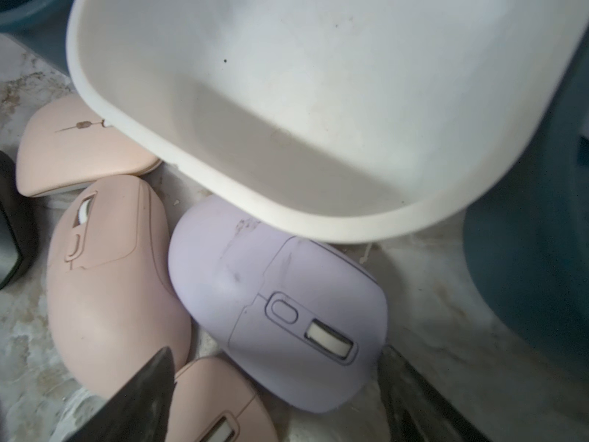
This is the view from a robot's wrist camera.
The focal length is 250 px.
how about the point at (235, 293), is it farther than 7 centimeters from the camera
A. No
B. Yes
B
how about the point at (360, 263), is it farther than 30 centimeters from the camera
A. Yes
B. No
B
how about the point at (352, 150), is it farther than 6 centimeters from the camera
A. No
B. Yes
B
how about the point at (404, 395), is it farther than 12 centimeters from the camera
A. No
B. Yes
A
